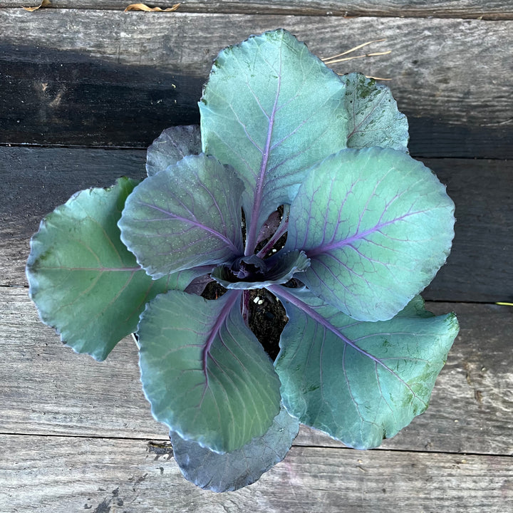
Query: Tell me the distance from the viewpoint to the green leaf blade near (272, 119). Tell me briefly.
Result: Somewhere near 48.3 centimetres.
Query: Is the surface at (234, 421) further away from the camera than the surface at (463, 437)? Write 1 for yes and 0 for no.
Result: 0
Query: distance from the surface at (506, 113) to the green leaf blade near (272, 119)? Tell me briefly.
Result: Estimated: 26.4 centimetres.
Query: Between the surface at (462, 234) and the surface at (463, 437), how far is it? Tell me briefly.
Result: About 18.1 centimetres.
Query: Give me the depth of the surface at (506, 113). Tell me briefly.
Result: 64.1 centimetres.
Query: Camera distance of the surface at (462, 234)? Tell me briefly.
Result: Maybe 64.4 centimetres.
